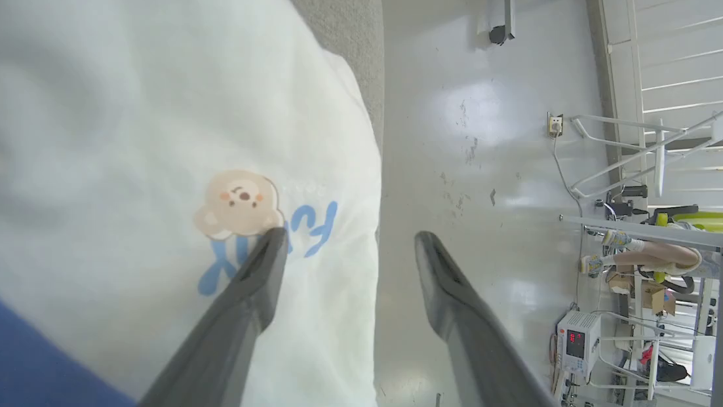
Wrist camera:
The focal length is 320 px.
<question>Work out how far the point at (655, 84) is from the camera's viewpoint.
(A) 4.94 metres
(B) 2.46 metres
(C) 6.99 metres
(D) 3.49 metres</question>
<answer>B</answer>
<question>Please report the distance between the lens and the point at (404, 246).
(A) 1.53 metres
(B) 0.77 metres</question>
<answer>B</answer>
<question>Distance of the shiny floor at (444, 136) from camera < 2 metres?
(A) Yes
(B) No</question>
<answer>A</answer>
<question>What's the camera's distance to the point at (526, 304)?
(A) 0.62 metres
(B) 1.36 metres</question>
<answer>B</answer>
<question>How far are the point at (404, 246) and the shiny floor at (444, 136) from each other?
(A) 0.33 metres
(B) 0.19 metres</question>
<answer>A</answer>
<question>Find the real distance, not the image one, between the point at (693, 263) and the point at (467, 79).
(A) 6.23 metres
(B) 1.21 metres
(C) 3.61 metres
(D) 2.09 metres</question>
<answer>D</answer>
